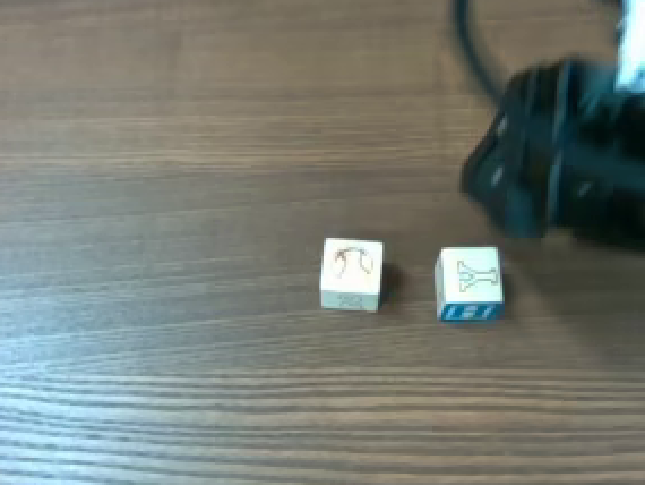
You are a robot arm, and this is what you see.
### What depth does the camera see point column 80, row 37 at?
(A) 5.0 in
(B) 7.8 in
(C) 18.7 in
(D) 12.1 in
(C) 18.7 in

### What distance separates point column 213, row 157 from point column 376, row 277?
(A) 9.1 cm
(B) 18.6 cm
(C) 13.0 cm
(C) 13.0 cm

